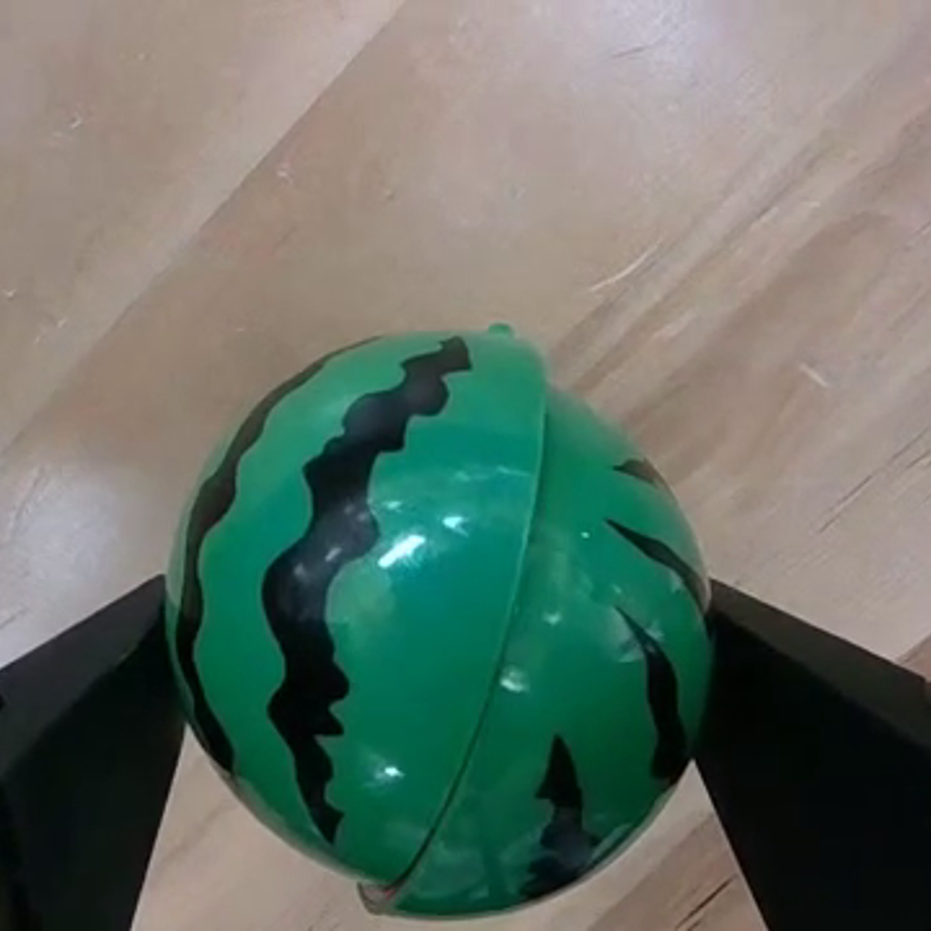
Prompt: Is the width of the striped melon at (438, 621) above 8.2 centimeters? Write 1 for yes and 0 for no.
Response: 0

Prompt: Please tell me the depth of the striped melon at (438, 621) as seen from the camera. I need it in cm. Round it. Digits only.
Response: 7

